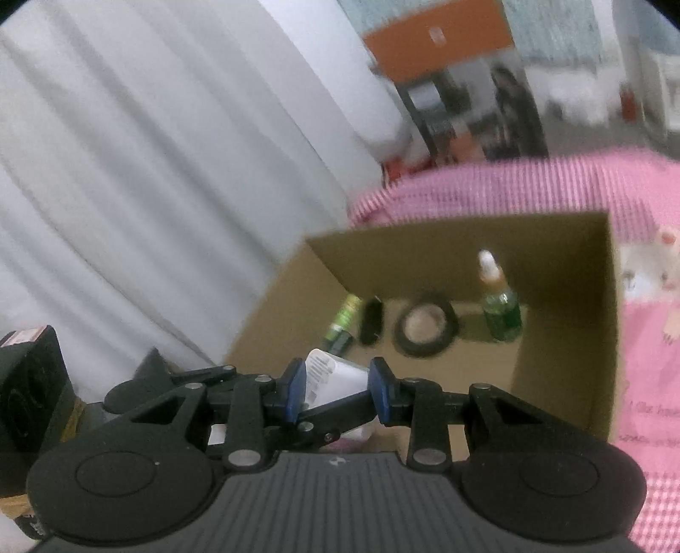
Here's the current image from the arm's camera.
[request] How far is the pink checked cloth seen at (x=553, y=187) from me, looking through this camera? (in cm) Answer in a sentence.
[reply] I'd estimate 30.4 cm.
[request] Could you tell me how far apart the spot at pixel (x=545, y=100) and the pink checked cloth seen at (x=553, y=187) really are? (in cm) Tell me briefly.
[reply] roughly 132.9 cm
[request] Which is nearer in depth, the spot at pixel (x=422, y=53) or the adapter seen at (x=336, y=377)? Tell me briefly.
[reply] Looks like the adapter seen at (x=336, y=377).
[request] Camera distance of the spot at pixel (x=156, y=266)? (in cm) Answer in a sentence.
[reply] Its depth is about 97.1 cm.
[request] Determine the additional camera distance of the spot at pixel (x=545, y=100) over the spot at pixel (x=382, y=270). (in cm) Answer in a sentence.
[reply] It's 75.4 cm deeper.
